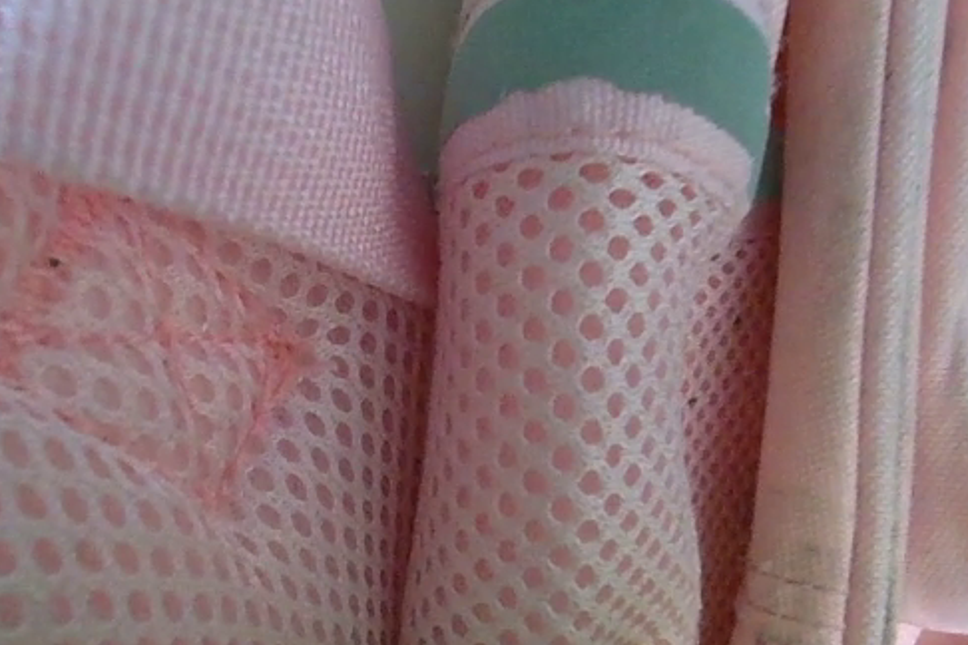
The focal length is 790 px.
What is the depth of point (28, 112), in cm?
5.5
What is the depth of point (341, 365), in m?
0.078
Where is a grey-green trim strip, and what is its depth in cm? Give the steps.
Pixel: (646, 32)
Endpoints: (458, 48), (770, 70)
Size in pixels = sqrt((770 - 458)**2 + (70 - 48)**2) = 313 px
True size ~ 3.1 cm
Depth = focal length * true size / size in pixels = 790 * 3.1 / 313 = 7.8 cm
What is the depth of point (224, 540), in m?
0.071
